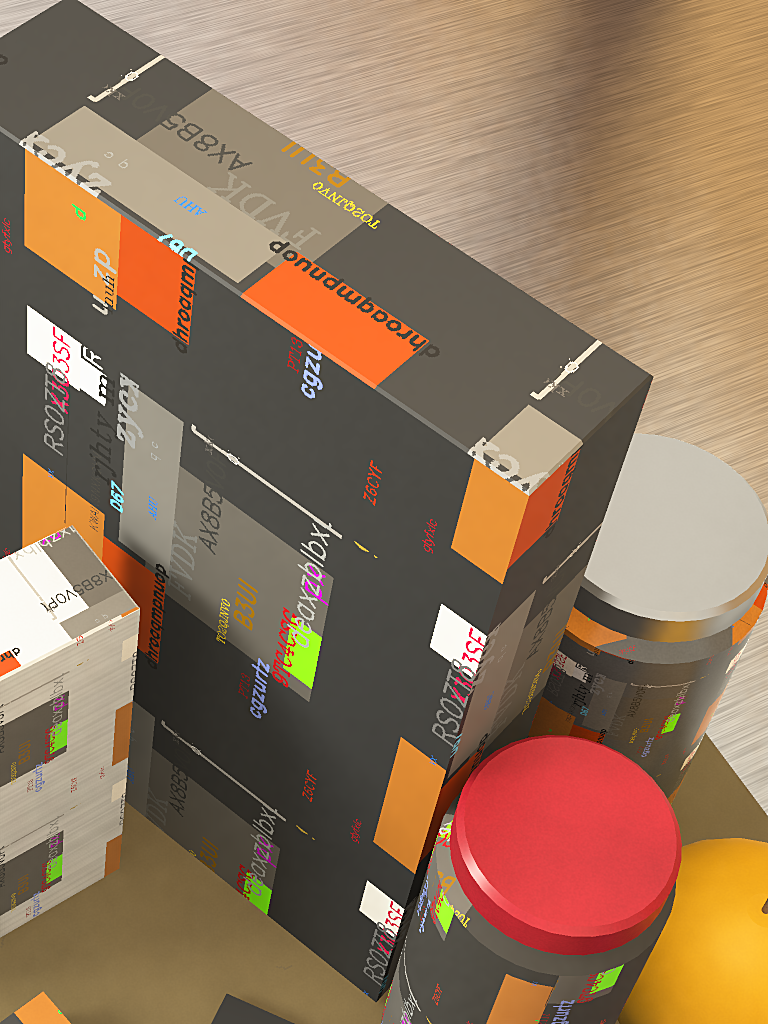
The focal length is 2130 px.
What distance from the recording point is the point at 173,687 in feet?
2.209

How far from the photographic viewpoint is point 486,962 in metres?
0.597

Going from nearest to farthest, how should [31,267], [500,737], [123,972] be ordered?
[31,267]
[500,737]
[123,972]

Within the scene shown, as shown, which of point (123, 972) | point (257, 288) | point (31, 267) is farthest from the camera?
point (123, 972)

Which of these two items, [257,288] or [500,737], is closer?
[257,288]

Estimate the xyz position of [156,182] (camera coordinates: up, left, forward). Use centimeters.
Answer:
(8.5, 5.9, 54.9)

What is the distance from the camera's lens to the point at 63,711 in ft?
2.052

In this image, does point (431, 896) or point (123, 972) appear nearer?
point (431, 896)

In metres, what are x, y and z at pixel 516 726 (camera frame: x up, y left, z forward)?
(-0.065, -0.040, 0.639)

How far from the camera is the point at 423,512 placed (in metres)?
0.533

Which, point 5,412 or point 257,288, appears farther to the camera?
point 5,412

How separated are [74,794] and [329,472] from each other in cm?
17.6

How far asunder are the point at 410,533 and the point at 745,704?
1.089 meters

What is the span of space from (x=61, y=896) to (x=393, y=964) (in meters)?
0.115

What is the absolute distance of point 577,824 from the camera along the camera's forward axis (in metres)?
0.597

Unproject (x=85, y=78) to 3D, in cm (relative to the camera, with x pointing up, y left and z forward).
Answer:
(11.6, 8.0, 57.1)

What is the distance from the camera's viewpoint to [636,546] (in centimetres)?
65.2

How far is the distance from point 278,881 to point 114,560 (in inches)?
5.13

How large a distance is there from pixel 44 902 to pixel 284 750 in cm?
11.7

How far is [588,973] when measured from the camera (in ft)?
1.939

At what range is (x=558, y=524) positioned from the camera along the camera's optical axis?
21.25 inches

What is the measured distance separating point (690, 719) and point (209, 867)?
175 mm

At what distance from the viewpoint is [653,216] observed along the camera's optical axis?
1912mm
